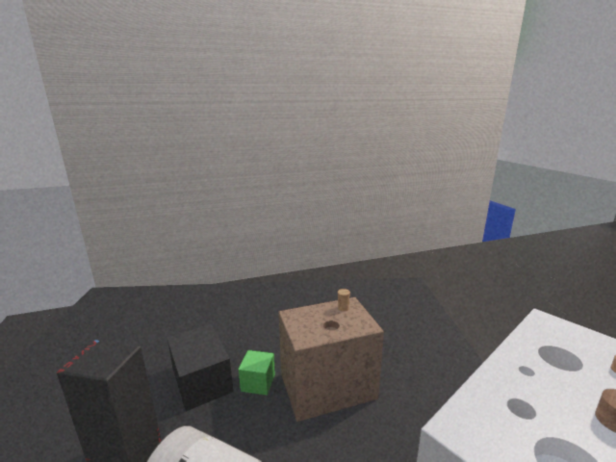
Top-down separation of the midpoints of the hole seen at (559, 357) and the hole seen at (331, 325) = 145 millimeters
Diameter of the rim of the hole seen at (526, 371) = 9 millimeters
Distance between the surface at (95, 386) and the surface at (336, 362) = 136 millimeters
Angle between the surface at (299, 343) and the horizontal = 0°
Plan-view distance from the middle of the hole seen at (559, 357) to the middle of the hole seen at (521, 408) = 60 millimeters
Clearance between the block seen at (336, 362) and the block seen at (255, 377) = 5 millimeters
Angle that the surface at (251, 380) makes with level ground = 90°
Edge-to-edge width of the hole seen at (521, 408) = 14 millimeters
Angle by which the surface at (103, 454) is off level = 90°
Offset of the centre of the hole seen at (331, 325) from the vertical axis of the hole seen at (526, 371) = 121 millimeters
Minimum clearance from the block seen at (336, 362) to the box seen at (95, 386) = 86 millimeters
